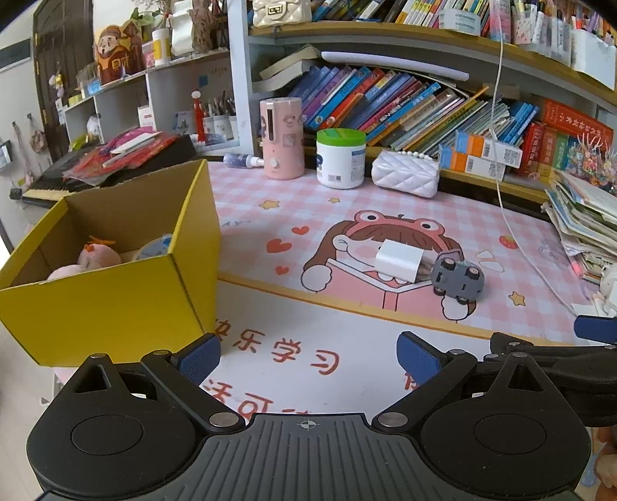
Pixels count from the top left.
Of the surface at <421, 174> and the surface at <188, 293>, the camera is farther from the surface at <421, 174>.
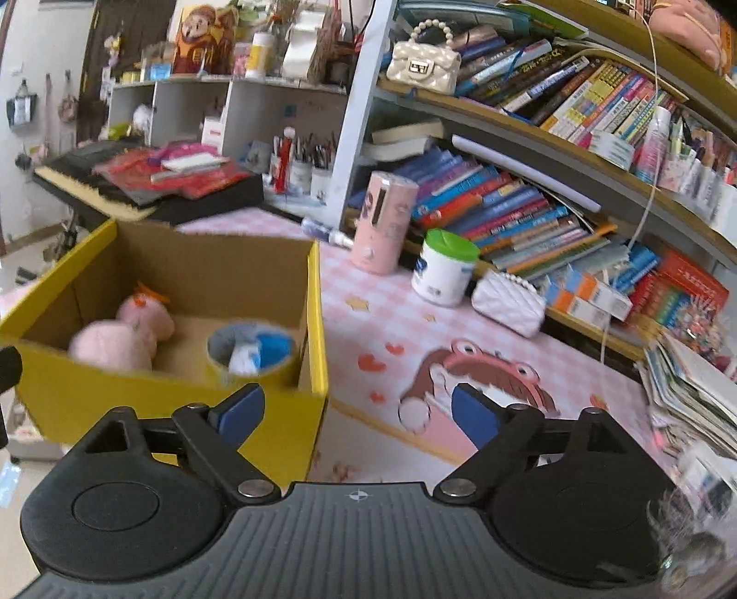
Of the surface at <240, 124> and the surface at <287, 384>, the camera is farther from the surface at <240, 124>.
